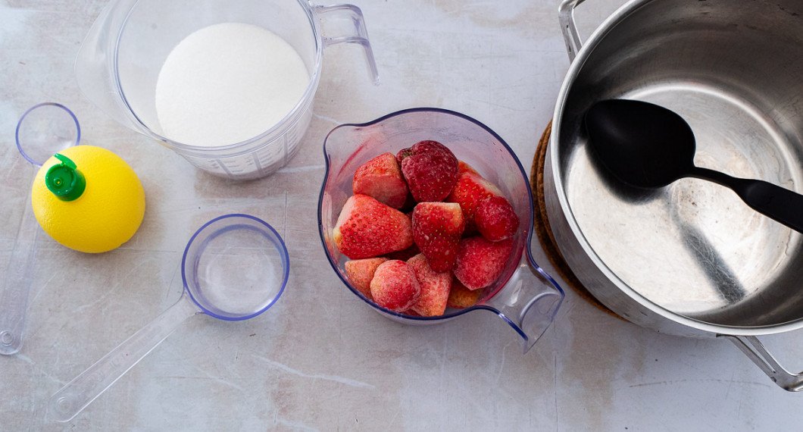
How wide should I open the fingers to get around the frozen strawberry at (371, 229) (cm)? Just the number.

2.8

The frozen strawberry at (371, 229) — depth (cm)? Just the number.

37.0

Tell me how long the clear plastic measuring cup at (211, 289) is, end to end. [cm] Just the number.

15.5

